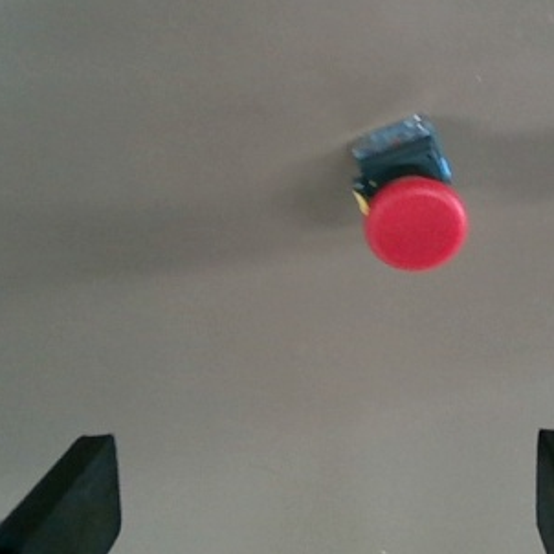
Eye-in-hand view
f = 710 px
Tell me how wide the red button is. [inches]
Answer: 1.5
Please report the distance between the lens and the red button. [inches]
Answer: 10.4
